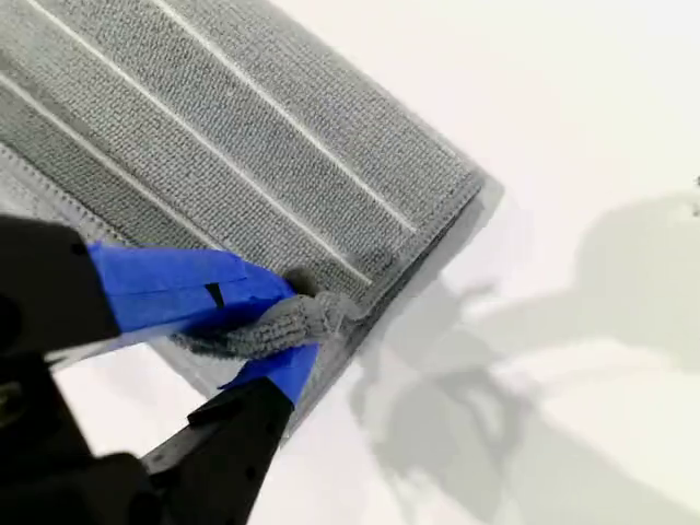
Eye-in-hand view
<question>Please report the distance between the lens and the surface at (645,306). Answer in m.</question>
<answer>0.161</answer>
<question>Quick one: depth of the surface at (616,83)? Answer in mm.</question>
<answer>147</answer>
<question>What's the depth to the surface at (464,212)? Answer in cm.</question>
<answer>17.4</answer>
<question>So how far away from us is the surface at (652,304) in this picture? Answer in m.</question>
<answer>0.160</answer>
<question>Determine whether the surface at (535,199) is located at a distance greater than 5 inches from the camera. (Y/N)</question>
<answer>Y.</answer>
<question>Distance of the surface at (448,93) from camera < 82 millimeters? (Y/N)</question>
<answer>N.</answer>
